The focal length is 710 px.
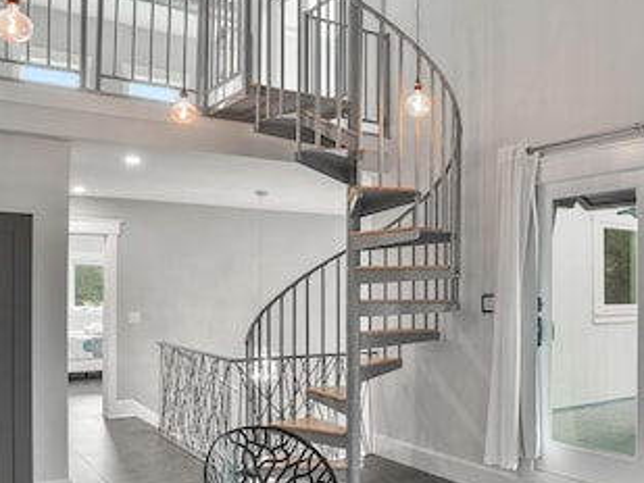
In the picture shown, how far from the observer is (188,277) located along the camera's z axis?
8902 mm

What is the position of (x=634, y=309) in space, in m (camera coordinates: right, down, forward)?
(1.88, 0.40, 4.06)

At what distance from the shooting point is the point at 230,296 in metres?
9.21

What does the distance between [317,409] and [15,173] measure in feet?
12.9

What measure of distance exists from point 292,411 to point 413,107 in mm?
2966

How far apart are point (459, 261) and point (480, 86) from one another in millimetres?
1307

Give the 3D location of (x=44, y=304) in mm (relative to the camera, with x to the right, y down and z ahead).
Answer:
(-1791, 432, 4931)

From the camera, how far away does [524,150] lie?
4.65m

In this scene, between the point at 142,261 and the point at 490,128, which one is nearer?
the point at 490,128

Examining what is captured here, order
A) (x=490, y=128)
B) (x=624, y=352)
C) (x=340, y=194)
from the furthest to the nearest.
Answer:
(x=340, y=194) → (x=490, y=128) → (x=624, y=352)

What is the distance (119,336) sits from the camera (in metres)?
8.47

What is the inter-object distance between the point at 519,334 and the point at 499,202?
0.93 meters

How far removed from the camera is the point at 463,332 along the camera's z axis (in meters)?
5.20

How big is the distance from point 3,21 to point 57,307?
1823 mm

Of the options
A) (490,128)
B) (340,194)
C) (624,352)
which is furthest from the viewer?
(340,194)

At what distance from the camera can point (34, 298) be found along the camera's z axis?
4.90 m

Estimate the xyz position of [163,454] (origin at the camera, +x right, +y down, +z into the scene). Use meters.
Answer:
(-1.38, 1.89, 6.38)

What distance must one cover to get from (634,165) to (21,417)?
3.92 m

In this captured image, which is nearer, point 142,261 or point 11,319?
point 11,319

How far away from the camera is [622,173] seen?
4.13m

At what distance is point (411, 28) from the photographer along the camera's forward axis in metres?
6.04

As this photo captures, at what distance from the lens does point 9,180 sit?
4869 mm

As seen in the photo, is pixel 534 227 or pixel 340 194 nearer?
pixel 534 227
